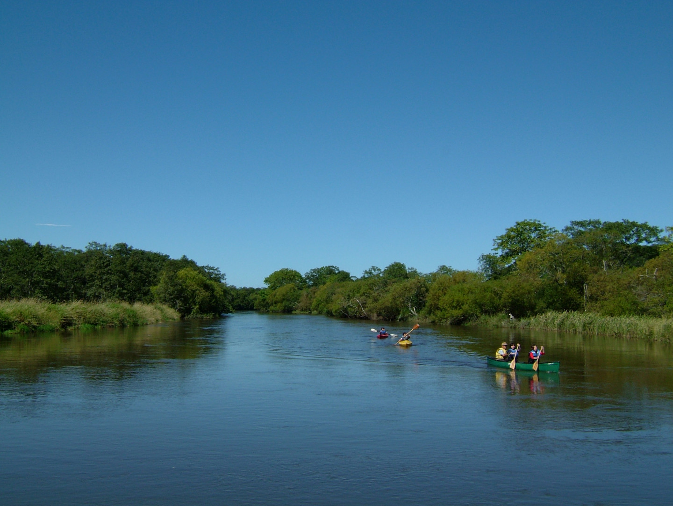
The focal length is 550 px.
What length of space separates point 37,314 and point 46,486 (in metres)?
37.5

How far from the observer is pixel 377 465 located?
11953mm

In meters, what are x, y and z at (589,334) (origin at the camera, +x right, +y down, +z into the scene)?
(22.11, 7.14, 48.12)

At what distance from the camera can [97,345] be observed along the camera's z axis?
118 feet

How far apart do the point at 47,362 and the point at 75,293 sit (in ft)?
183

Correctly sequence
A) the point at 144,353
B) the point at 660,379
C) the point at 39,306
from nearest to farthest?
the point at 660,379 < the point at 144,353 < the point at 39,306

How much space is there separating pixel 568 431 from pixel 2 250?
65.9 m

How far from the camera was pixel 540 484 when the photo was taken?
10.8 m

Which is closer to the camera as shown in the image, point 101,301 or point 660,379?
point 660,379

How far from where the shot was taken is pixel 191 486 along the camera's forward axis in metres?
10.5

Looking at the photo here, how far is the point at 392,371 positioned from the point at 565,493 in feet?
56.0

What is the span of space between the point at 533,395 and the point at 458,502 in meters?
12.0

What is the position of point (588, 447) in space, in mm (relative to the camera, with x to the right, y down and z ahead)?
(6111, 4718, 13328)

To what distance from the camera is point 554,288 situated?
204 feet

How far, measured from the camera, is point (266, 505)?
9672mm

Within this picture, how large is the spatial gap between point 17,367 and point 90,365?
3.14 metres

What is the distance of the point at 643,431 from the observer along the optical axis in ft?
48.9

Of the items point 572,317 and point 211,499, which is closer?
point 211,499

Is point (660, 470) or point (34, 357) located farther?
point (34, 357)

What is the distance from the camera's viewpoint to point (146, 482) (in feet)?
35.1

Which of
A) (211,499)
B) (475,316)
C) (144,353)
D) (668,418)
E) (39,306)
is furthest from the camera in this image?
(475,316)

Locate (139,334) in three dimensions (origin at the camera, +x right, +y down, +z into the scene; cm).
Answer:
(-1747, 717, 4866)

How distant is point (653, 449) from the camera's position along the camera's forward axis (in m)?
13.3
